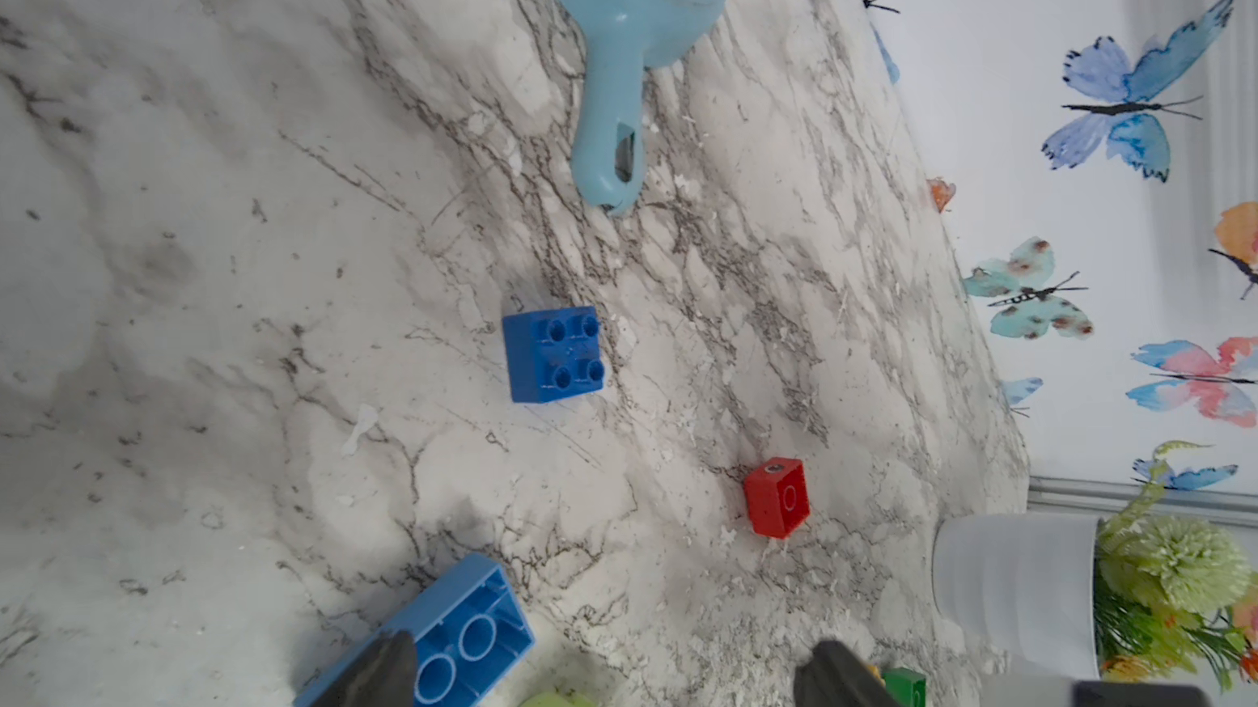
Does the square blue brick measure less than 5 cm from side to side? Write 1 for yes and 0 for no.
Answer:
1
Quick one: depth of the square blue brick?
Answer:
Approx. 20.2 cm.
